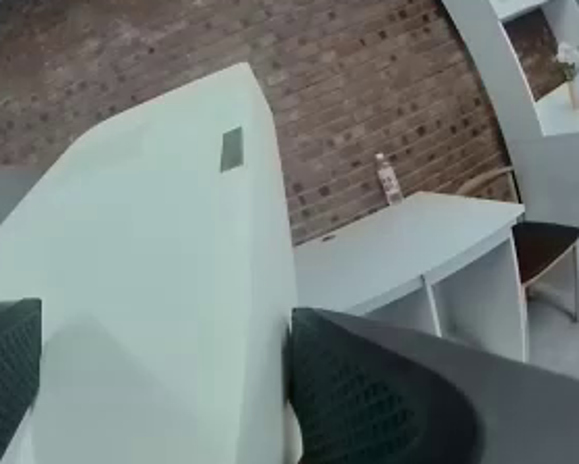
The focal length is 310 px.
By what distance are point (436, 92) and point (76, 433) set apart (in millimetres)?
1740

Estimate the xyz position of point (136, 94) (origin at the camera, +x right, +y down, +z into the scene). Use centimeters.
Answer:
(-65.2, -60.8, 118.5)

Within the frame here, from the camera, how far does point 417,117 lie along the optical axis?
1.464 m

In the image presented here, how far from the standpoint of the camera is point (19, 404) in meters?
0.064

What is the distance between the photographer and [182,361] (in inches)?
3.18

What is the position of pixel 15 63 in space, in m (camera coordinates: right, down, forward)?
(-1.327, -0.828, 1.005)

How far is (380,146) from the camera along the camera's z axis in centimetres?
145.0

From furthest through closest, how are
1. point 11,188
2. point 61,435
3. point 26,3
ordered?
point 26,3 > point 11,188 > point 61,435

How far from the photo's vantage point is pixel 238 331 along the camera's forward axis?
0.085 m

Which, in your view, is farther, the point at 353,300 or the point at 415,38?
the point at 415,38

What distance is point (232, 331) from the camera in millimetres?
85

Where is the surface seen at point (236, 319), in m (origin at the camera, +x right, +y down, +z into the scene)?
(-0.014, 0.024, 0.088)

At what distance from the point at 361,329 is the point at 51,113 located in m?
1.617

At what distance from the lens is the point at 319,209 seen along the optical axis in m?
1.445

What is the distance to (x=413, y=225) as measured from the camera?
1.198 meters

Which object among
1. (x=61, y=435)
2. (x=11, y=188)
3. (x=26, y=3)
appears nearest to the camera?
(x=61, y=435)

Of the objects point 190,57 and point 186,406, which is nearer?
point 186,406

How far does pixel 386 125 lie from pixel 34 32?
71.29 inches

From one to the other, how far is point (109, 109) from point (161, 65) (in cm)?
32.0

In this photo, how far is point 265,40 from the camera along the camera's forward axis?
4.128ft

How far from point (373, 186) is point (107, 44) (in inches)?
55.27

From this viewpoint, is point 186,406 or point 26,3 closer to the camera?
point 186,406

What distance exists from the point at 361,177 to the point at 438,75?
639mm
